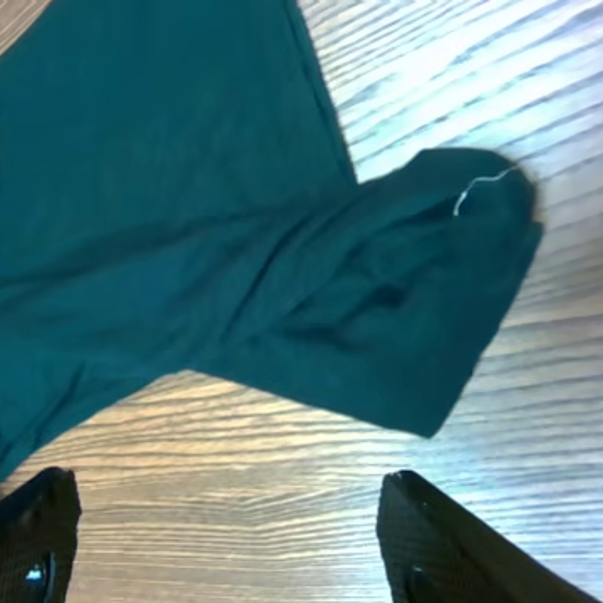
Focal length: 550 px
Input: Which direction and how far sideways to align the fingertips with the cloth @ x=121, y=228? I need it in inches. Return JSON. Positive means right.
Output: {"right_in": -2.6}
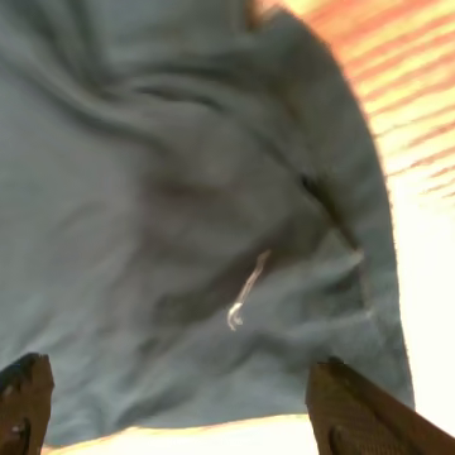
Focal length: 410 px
Input: Which direction and how far sideways to align the fingertips with the cloth @ x=57, y=157? I need it in inches. Return JSON. Positive means right.
Output: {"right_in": -1.7}
